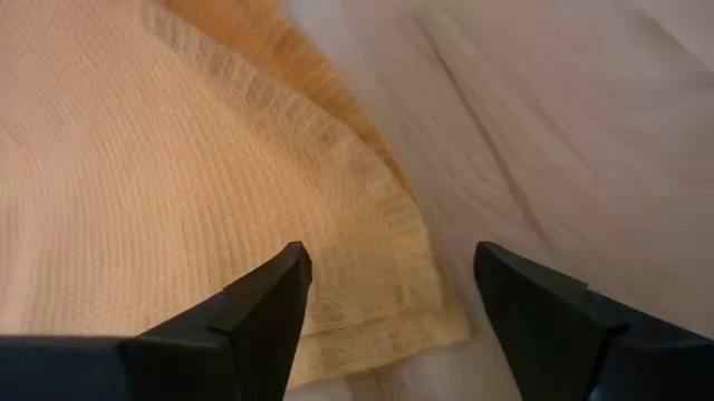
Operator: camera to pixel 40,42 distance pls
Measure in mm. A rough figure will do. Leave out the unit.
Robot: 211
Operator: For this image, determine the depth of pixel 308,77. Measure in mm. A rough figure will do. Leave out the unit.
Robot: 160
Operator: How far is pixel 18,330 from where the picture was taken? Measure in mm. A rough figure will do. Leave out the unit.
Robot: 155
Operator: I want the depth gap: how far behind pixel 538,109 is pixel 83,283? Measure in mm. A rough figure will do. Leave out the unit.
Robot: 34
